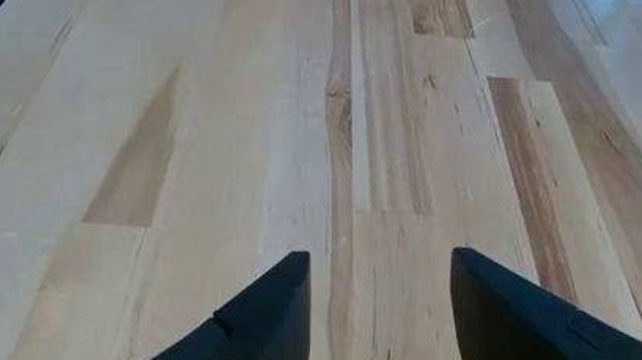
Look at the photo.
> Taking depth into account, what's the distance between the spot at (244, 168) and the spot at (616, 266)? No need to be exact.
7 inches
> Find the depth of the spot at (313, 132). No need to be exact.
11 inches
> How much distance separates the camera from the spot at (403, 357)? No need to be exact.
8 inches
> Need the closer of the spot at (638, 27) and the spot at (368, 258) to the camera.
the spot at (368, 258)
